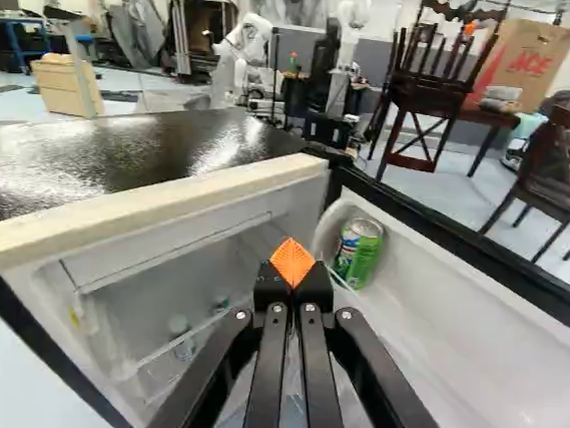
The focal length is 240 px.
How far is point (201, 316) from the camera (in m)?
0.62
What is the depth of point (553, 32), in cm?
160.0
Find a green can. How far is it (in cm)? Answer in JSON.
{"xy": [361, 240], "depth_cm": 35.7}
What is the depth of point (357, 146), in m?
1.88
